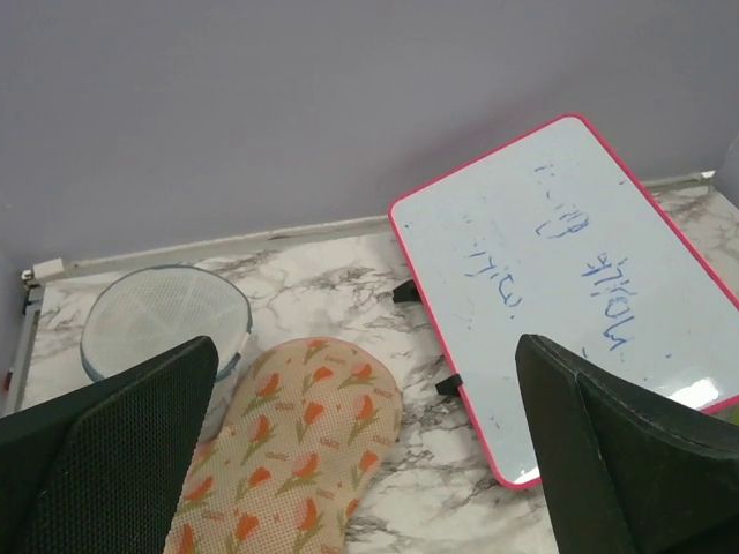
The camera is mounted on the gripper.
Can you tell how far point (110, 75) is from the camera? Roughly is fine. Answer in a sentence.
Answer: The distance from the camera to point (110, 75) is 55 cm.
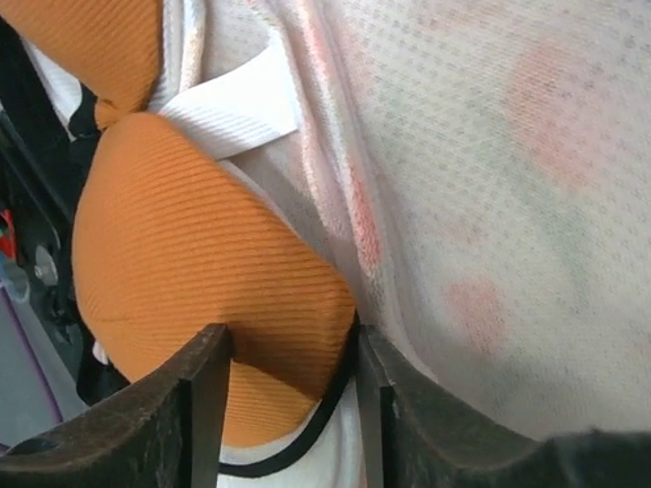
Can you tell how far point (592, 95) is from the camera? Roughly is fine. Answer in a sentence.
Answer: The distance from the camera to point (592, 95) is 11 cm.
